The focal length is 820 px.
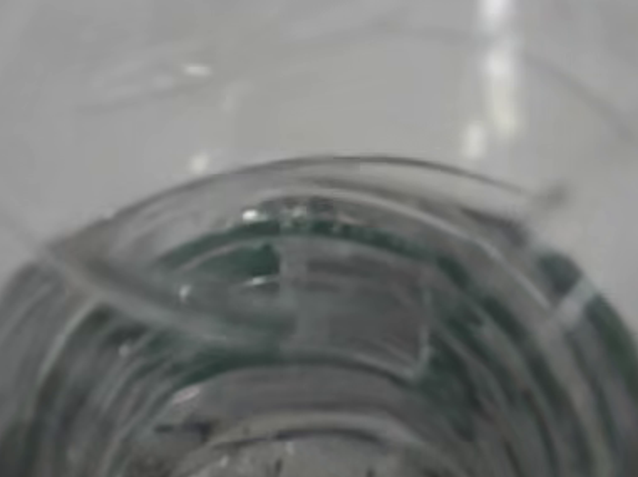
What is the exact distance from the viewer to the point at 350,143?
0.847 feet

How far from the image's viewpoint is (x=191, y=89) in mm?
277

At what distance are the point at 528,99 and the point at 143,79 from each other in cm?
13.1

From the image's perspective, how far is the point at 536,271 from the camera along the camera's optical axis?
21.3cm

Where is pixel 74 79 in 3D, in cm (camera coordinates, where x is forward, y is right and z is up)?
(28.0, -8.5, 5.5)

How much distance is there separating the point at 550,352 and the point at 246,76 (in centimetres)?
14.7

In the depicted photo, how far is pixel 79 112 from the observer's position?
265 mm

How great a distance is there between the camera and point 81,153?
249 mm

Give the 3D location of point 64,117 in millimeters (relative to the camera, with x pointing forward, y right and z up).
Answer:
(263, -83, 39)

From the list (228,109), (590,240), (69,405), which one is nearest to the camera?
(69,405)

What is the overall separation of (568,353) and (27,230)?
14.1 cm

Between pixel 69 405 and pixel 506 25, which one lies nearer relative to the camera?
pixel 69 405

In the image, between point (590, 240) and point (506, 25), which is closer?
point (590, 240)

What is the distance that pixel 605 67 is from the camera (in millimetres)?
293

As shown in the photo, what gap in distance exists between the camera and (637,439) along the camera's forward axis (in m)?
0.176

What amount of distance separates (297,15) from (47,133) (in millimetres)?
113

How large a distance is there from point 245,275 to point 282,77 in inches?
4.26

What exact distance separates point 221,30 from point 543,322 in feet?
0.563

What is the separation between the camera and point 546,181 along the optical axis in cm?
24.3

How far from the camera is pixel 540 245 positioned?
0.728 ft

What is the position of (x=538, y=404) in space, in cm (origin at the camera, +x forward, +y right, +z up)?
(10.3, 2.6, -2.0)

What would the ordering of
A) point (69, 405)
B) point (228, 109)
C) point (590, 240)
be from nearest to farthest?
point (69, 405) → point (590, 240) → point (228, 109)

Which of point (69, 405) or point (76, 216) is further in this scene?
point (76, 216)
